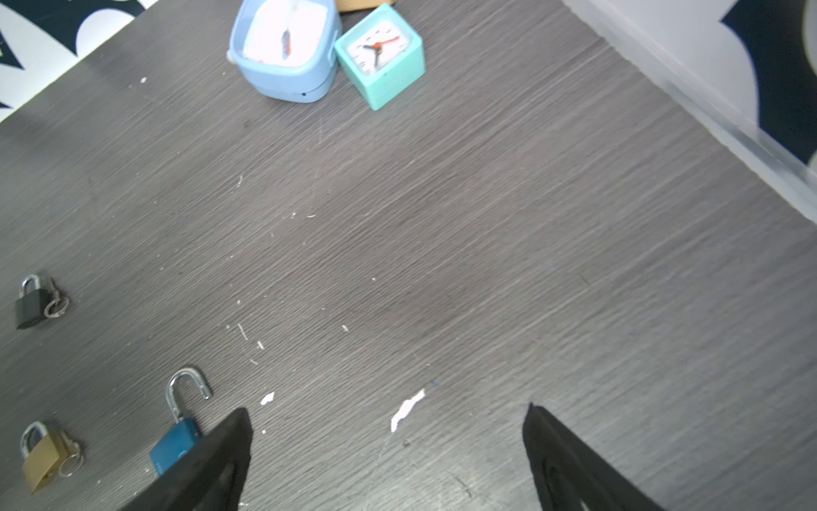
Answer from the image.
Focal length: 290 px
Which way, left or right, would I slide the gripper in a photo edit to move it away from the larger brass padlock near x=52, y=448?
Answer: right
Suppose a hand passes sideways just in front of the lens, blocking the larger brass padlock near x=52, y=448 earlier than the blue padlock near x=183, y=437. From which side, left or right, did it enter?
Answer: left
